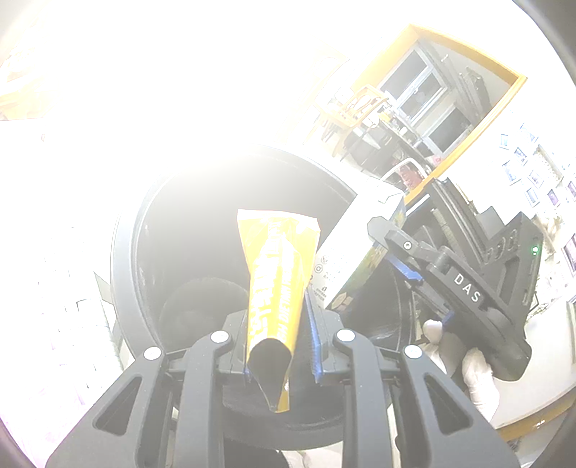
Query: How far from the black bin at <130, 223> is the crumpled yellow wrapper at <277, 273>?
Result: 86 mm
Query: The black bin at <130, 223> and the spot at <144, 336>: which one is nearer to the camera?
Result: the spot at <144, 336>
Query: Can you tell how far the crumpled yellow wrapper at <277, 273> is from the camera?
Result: 100 mm
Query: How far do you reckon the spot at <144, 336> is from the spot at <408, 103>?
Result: 4862 mm
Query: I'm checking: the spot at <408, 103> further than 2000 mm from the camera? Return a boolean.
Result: true
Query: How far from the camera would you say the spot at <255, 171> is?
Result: 216 mm
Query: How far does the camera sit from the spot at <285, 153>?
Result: 223 mm
